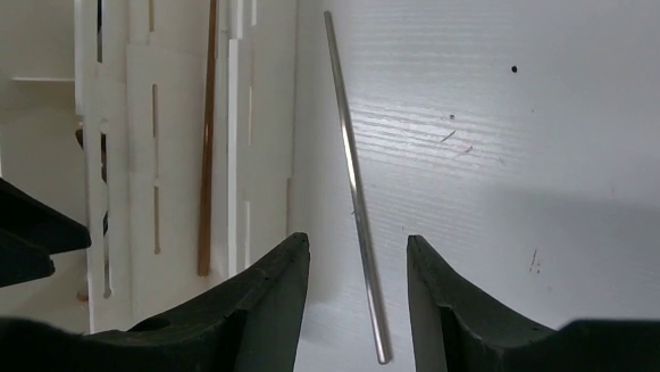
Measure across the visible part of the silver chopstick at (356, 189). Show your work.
Actual size: about 23.6 cm
Edge pixels: (327, 11), (385, 364)
Apparent size = sqrt((385 - 327)^2 + (364 - 11)^2) = 358 px
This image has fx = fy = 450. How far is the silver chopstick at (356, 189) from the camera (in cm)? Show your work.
Depth = focal length * actual size / apparent size = 450 * 23.6 / 358 = 29.7 cm
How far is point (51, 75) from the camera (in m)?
0.369
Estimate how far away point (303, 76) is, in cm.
30.4
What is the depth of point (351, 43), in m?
0.285
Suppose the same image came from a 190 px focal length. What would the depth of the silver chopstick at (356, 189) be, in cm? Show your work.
Depth = focal length * actual size / apparent size = 190 * 23.6 / 358 = 12.5 cm
